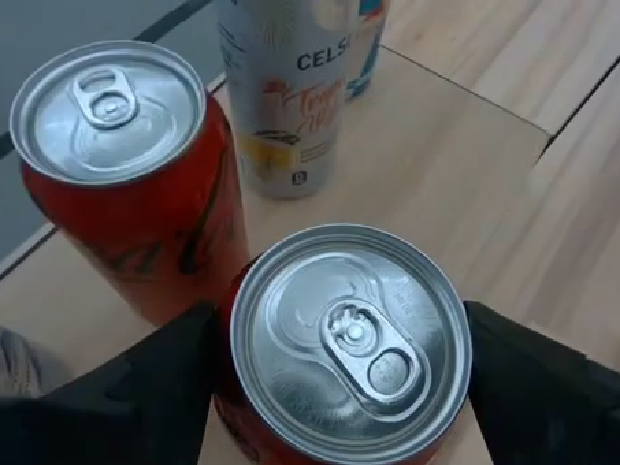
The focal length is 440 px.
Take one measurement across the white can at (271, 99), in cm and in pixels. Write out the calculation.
Physical size ≈ 5.3 cm
Opposite edges: (230, 99), (344, 99)
Size in pixels = 344 − 230 = 114 px
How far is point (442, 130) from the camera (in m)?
0.286
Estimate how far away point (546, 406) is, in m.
0.072
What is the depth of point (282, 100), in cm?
18.8
